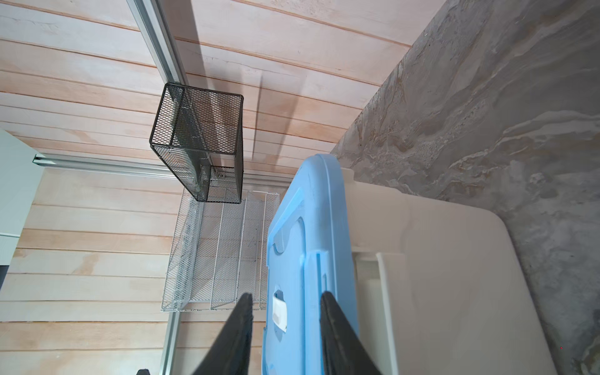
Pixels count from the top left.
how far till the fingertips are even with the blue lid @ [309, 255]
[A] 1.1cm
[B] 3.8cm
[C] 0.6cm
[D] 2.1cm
[B]
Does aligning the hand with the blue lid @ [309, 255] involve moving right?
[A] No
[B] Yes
[B]
